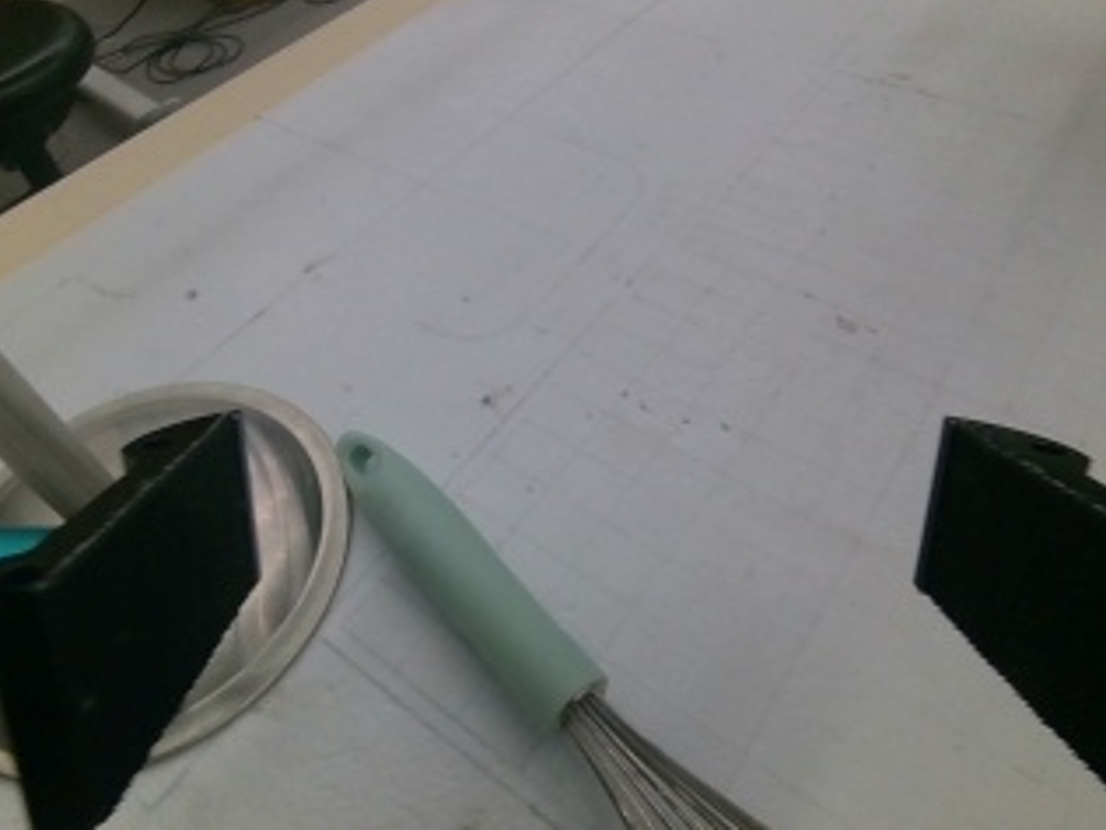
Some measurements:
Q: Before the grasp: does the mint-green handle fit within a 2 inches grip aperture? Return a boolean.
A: True
